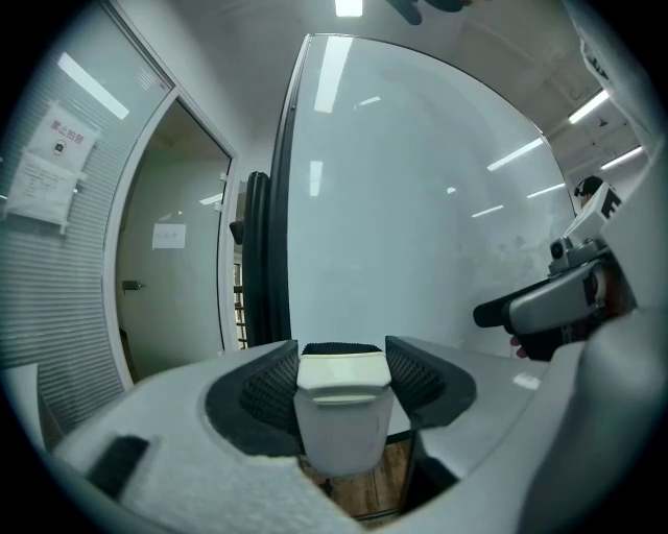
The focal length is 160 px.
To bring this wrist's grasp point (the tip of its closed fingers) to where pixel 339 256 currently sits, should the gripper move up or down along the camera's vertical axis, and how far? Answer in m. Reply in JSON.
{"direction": "up", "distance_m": 0.063}

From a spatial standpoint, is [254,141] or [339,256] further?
[254,141]

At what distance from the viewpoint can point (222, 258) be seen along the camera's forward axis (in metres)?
1.252

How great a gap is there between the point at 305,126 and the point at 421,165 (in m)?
0.150

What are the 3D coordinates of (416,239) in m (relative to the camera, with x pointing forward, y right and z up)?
(0.156, 0.086, 0.028)

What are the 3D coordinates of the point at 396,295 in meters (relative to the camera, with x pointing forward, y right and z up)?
(0.150, 0.060, -0.030)

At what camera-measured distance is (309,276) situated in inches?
5.63

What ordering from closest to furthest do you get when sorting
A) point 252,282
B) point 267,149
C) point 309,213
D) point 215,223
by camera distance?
point 252,282 < point 309,213 < point 215,223 < point 267,149

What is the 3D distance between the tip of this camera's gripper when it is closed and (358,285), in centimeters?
5.3

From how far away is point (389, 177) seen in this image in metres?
0.157

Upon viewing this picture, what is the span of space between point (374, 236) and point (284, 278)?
0.095 metres

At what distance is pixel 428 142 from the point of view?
0.547 ft

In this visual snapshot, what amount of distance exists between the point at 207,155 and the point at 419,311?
71.38 inches

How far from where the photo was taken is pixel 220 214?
126.4cm

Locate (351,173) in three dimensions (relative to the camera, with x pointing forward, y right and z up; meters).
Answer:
(0.154, 0.016, 0.099)

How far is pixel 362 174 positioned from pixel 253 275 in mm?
150

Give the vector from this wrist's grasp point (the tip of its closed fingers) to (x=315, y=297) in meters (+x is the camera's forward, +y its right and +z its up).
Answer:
(0.032, -0.027, 0.024)

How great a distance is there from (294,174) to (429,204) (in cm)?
15.3

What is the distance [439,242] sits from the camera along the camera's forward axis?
0.159 metres

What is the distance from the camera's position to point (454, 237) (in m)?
0.161

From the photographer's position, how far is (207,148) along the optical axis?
3.167 ft

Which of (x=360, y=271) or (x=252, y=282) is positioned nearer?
(x=252, y=282)

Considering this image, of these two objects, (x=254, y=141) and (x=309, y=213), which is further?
(x=254, y=141)

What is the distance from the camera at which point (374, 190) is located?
155mm

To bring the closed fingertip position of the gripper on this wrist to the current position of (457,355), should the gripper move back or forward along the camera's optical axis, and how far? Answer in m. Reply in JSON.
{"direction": "back", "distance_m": 0.054}

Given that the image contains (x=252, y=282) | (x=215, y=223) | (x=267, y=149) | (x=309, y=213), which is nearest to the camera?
(x=252, y=282)

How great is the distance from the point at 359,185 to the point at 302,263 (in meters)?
0.100
